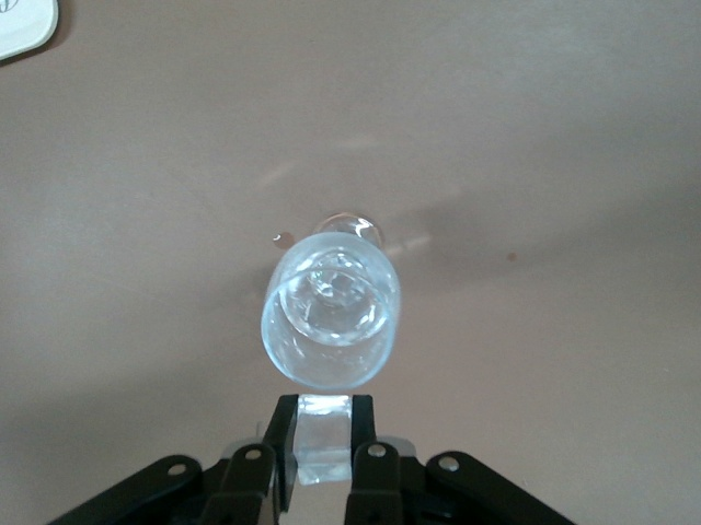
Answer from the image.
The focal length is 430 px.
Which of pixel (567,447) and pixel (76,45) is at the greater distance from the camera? Pixel (567,447).
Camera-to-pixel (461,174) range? 37.0 cm.
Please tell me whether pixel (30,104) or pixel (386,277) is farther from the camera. Pixel (30,104).
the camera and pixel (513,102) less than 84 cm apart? Yes.
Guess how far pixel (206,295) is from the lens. 40.5 cm.
